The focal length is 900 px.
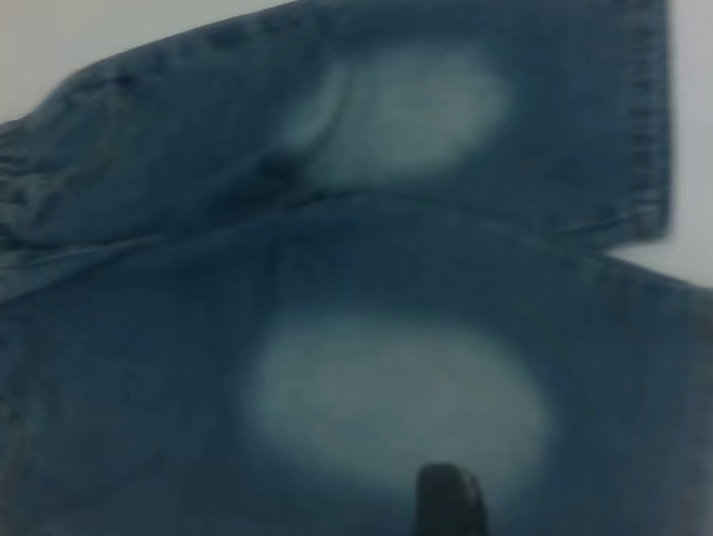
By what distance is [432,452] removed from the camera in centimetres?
47.5

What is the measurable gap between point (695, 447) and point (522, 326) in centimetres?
10.3

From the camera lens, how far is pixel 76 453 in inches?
20.56

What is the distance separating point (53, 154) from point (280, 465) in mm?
308

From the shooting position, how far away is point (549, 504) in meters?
0.441

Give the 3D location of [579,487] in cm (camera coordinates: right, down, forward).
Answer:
(10.8, 10.7, 44.1)

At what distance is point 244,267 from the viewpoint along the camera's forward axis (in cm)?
53.9

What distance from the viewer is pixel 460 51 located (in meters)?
0.589

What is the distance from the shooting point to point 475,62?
58.2 centimetres

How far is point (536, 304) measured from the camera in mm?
487

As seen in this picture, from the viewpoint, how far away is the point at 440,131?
0.563m

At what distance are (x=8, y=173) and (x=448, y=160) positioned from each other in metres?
0.322

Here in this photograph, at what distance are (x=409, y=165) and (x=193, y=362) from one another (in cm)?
17.8

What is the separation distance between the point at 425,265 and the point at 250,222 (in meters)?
0.121

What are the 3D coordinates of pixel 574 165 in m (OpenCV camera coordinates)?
(0.125, -0.059, 0.521)

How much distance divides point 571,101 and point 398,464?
24.1 centimetres

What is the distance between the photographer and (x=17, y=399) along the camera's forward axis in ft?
1.808

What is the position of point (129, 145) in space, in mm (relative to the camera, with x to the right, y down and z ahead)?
(-161, -87, 637)
